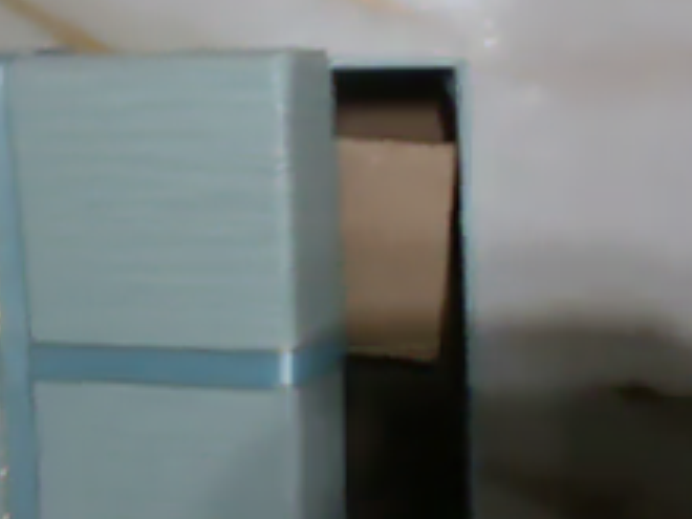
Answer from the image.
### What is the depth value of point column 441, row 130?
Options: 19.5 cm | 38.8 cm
38.8 cm

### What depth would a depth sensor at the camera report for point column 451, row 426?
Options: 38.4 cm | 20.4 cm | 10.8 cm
38.4 cm

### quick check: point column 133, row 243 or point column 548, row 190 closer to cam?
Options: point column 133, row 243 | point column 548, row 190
point column 133, row 243

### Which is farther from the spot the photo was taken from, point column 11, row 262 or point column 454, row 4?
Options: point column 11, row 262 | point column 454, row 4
point column 454, row 4

